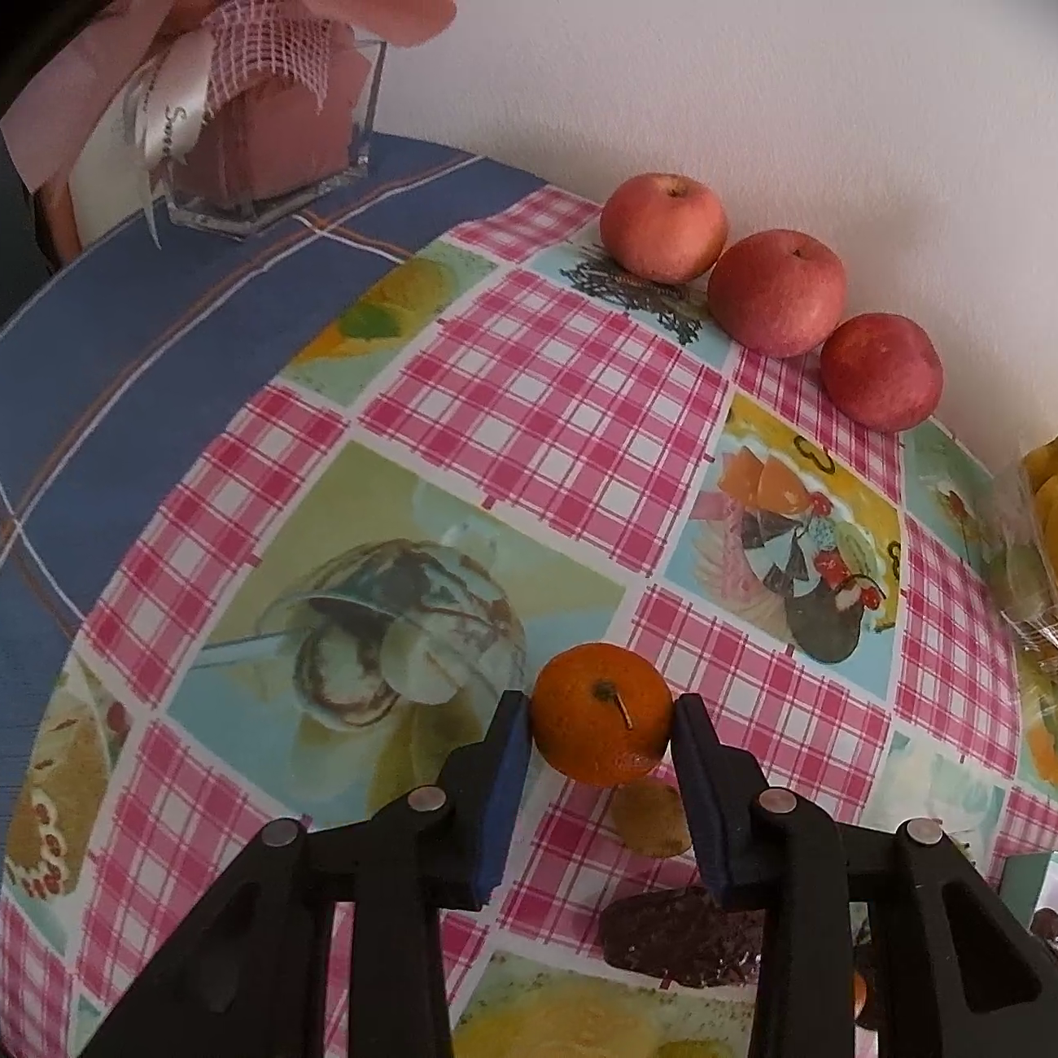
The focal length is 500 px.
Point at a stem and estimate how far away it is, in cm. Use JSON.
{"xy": [623, 707], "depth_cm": 10.6}
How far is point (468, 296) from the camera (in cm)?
20.1
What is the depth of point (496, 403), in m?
0.183
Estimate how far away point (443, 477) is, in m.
0.166
